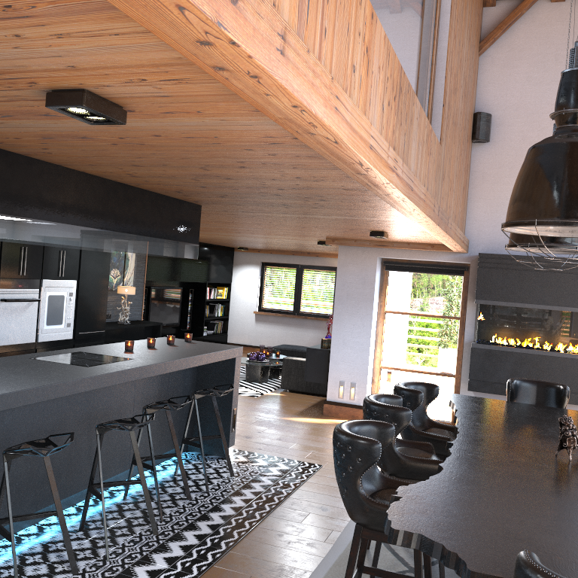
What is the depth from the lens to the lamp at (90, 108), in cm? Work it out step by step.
Edge pixels: (47, 92), (126, 123)
Real size across the view ≈ 28.9 cm
Apparent size = sqrt((126 - 47)^2 + (123 - 92)^2) = 85 px
Focal length ≈ 670 px
Depth = focal length * real size / apparent size = 670 * 28.9 / 85 = 227.8 cm
